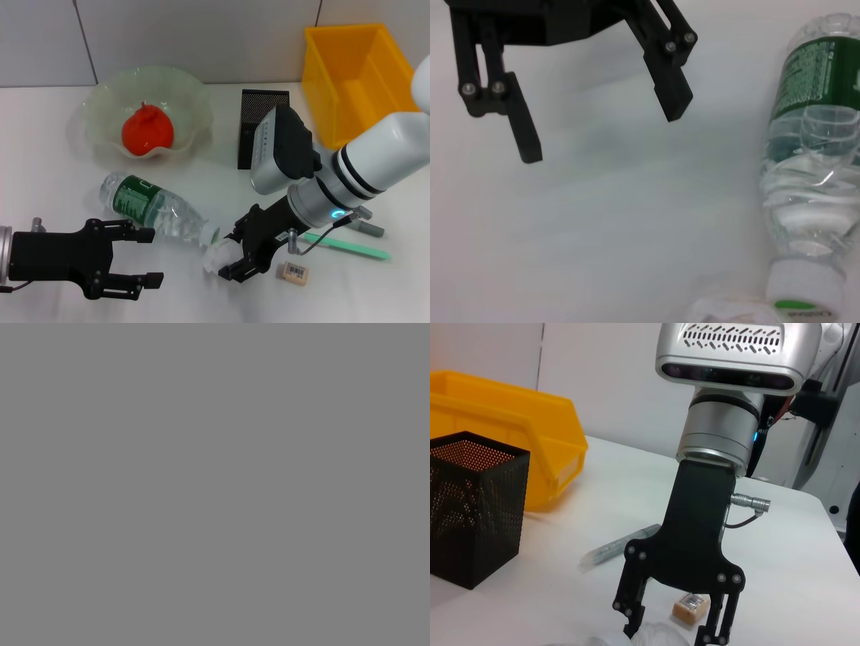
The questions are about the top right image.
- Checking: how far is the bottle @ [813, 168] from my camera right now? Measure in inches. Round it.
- About 8 in
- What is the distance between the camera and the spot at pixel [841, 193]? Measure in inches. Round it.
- About 8 in
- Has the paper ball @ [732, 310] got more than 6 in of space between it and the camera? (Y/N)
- Y
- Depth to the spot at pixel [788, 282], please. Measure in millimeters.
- About 180 mm
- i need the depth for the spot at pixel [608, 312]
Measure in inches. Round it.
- About 9 in
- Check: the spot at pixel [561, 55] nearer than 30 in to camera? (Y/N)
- Y
